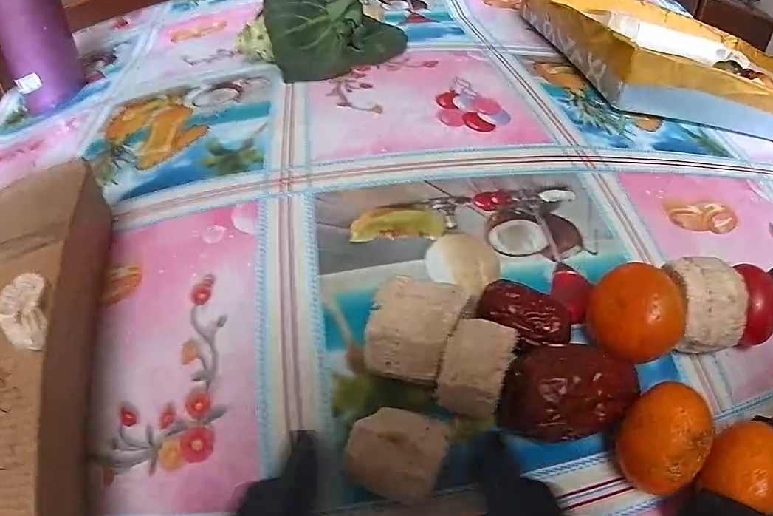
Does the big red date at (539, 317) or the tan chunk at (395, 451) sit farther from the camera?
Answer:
big red date
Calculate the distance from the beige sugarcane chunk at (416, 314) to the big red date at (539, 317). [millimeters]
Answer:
39
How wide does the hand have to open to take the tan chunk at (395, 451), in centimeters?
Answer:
2.3
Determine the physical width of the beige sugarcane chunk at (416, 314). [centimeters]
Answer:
2.1
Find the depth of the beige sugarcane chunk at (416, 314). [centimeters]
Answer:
12.0
